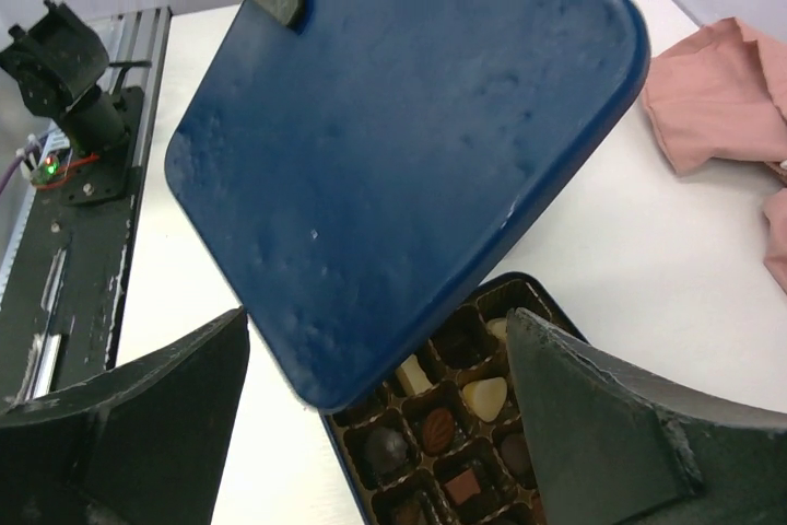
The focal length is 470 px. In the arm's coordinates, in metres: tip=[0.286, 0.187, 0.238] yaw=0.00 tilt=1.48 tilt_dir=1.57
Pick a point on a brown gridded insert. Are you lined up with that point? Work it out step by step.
Brown gridded insert: pixel (404, 498)
Where the gripper would land if it went straight down: (381, 348)
Offset right in the picture ≈ 0.004 m
Offset up in the picture ≈ -0.026 m
Picture right, in the arm's axes = (cos(yaw), sin(yaw)) = (cos(0.00), sin(0.00)) = (1.000, 0.000)
Picture up, in the arm's axes = (-sin(yaw), cos(yaw)) = (0.000, 1.000)
Move = offset right * picture right + offset up * picture up = 0.004 * (1.000, 0.000) + (-0.026) * (0.000, 1.000) = (0.004, -0.026) m
Target = tip + move = (0.286, 0.187) + (0.004, -0.026) = (0.290, 0.161) m
Length of the move = sqrt(0.004^2 + (-0.026)^2) = 0.026 m
Lined up (within 0.02 m)? 0.026 >= 0.02, so no
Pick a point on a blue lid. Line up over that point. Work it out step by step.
Blue lid: pixel (391, 128)
Where the gripper would land if it went straight down: (381, 348)
Offset right in the picture ≈ 0.007 m
Offset up in the picture ≈ 0.067 m
Picture right, in the arm's axes = (cos(yaw), sin(yaw)) = (cos(0.00), sin(0.00)) = (1.000, 0.000)
Picture up, in the arm's axes = (-sin(yaw), cos(yaw)) = (0.000, 1.000)
Move = offset right * picture right + offset up * picture up = 0.007 * (1.000, 0.000) + 0.067 * (0.000, 1.000) = (0.007, 0.067) m
Target = tip + move = (0.286, 0.187) + (0.007, 0.067) = (0.293, 0.254) m
Length of the move = sqrt(0.007^2 + 0.067^2) = 0.067 m
Lined up already (within 0.02 m)? 0.067 >= 0.02, so no
